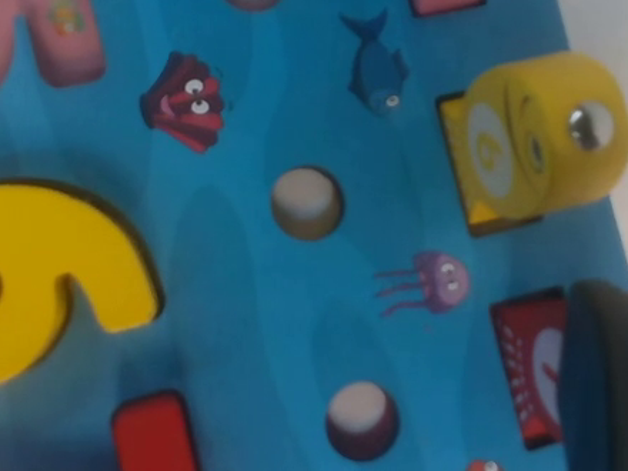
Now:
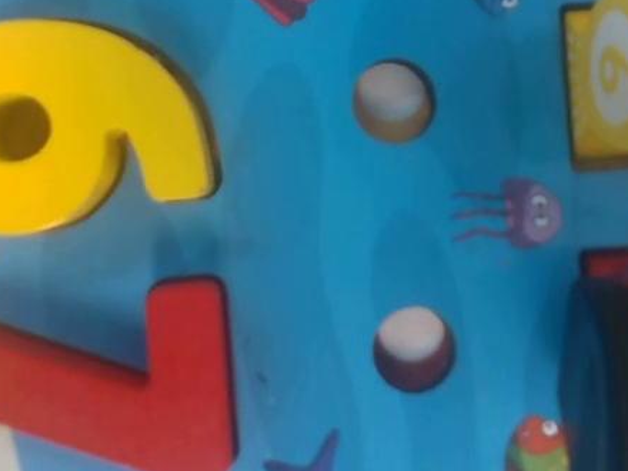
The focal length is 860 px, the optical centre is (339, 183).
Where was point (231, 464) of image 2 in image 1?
out of view
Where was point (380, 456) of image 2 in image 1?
out of view
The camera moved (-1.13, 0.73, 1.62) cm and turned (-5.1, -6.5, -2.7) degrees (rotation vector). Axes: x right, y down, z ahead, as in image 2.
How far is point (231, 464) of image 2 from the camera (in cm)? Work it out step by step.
In image 1: out of view, so can't triangulate
Depth ≈ 12.6 cm
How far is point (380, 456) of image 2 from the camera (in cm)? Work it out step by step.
In image 1: out of view, so can't triangulate
Depth ≈ 12.8 cm
